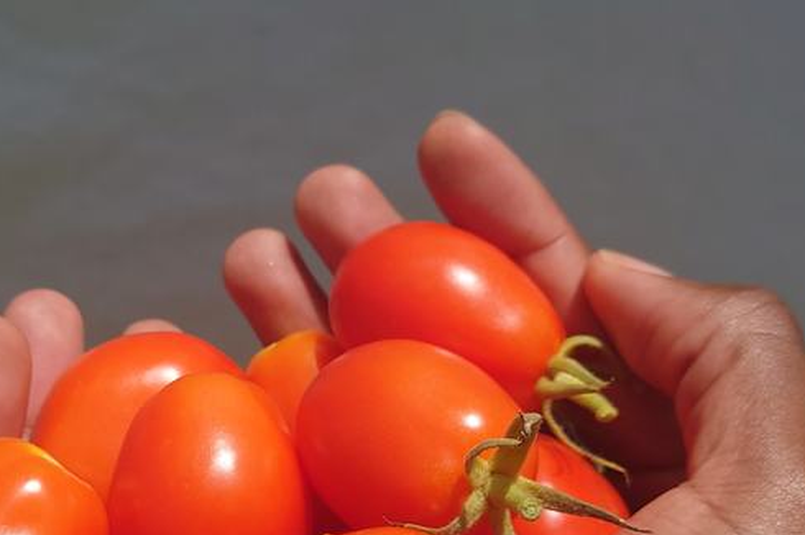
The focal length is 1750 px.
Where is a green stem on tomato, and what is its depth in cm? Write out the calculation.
Pixel: (511, 494)
Edge pixels: (465, 478), (643, 532)
Size in pixels = √((643 - 465)² + (532 - 478)²) = 186 px
Actual size ≈ 3.5 cm
Depth = focal length · actual size / size in pixels = 1750 · 3.5 / 186 = 32.9 cm
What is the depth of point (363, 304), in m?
0.39
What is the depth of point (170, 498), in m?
0.34
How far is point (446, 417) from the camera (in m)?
0.34
